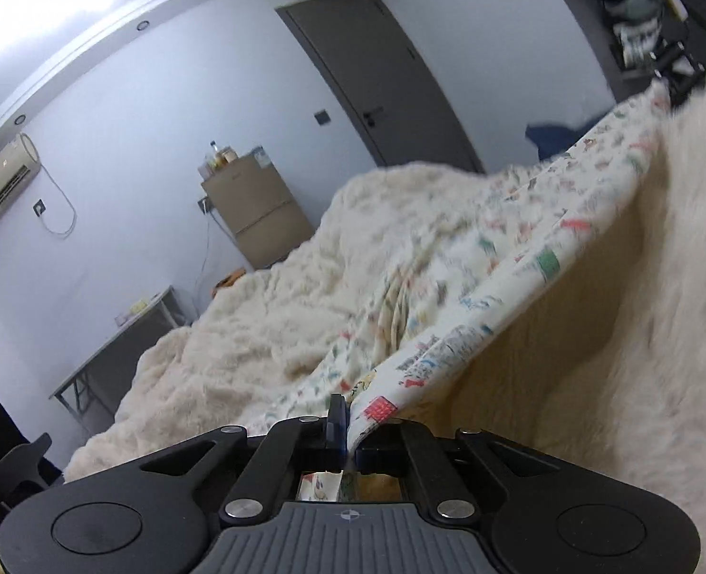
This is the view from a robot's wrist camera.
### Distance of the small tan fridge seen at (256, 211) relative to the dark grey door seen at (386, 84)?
approx 1.28 meters

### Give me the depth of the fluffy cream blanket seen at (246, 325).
I'd estimate 0.75 meters.

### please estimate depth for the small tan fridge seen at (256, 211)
Its depth is about 1.68 meters.

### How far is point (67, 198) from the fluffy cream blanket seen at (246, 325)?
I'd say 2.12 meters.

